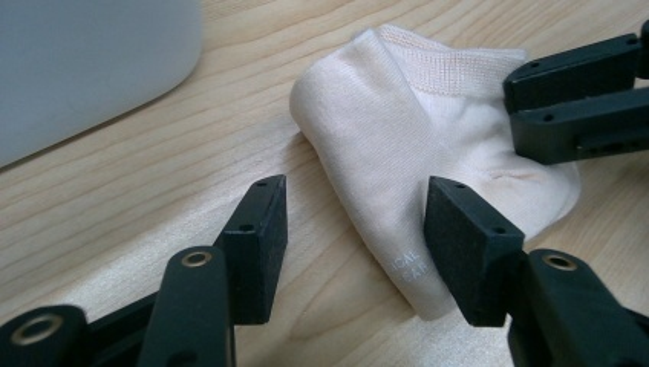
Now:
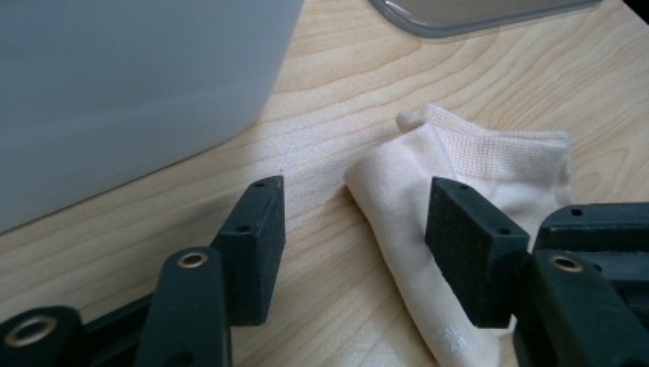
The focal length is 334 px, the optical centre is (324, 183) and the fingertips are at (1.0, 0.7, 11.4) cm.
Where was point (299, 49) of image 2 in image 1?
[244, 4]
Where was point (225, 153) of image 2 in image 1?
[162, 110]
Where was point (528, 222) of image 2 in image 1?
[500, 145]
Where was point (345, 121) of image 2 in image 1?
[294, 66]
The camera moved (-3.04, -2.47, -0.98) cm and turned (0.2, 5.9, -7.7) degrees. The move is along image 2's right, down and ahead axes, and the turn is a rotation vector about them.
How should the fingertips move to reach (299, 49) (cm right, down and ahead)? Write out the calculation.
Same point in image 1: (244, 4)
Lens distortion: small
Without the rotation = (244, 4) rotated by (-0.2, -5.9, 7.7) degrees = (233, -11)
Parallax in x = 233 - 299 = -66 px
Pixels from centre = 233 - 324 = -91 px
Depth = (focal length * move right - pixels from centre * move ahead) / parallax = (334 * (-3.04) - (-91) * (-0.98)) / (-66) = (-1015.36 - 89.18) / (-66) = -1104.54 / (-66) = 16.7 cm
Right of the camera = (x - centre x) * depth / focal length = (299 - 324) * 16.7 / 334 = -1.2 cm
Down from the camera = (y - centre y) * depth / focal length = (49 - 183) * 16.7 / 334 = -6.7 cm
From the fingertips = (right, down, depth) - fingertips = (-1.2, -6.7, 16.7) - (1.0, 0.7, 11.4) = (-2.2, -7.4, 5.3) cm
Between the fingers? no
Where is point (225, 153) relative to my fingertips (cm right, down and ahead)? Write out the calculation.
Same point in image 1: (162, 110)
Lens distortion: small
Without the rotation = (162, 110) rotated by (-0.2, -5.9, 7.7) degrees = (130, 83)
Parallax in x = 130 - 225 = -95 px
Pixels from centre = 130 - 324 = -194 px
Depth = (focal length * move right - pixels from centre * move ahead) / parallax = (334 * (-3.04) - (-194) * (-0.98)) / (-95) = (-1015.36 - 190.12) / (-95) = -1205.48 / (-95) = 12.7 cm
Right of the camera = (x - centre x) * depth / focal length = (225 - 324) * 12.7 / 334 = -3.8 cm
Down from the camera = (y - centre y) * depth / focal length = (153 - 183) * 12.7 / 334 = -1.1 cm
From the fingertips = (right, down, depth) - fingertips = (-3.8, -1.1, 12.7) - (1.0, 0.7, 11.4) = (-4.8, -1.8, 1.3) cm
Between the fingers? no
